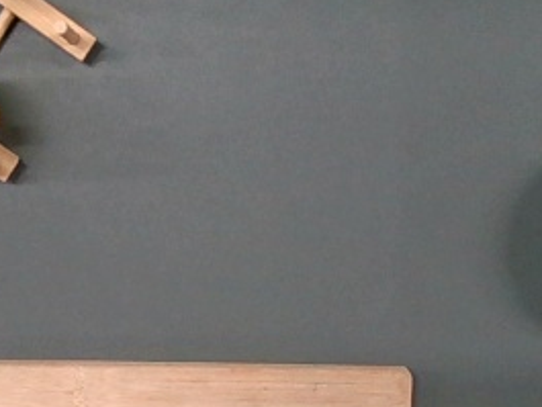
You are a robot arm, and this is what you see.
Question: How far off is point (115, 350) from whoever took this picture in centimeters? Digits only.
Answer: 57.2

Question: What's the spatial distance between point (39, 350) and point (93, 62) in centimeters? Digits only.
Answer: 21.3

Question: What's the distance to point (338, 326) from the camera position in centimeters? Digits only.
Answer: 57.6

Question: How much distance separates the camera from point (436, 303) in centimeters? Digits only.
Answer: 57.7

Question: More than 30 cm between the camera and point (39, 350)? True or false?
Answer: true

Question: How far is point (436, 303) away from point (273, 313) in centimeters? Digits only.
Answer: 11.8

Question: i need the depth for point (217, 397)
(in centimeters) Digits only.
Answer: 56.2

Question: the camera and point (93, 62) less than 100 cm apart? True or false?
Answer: true

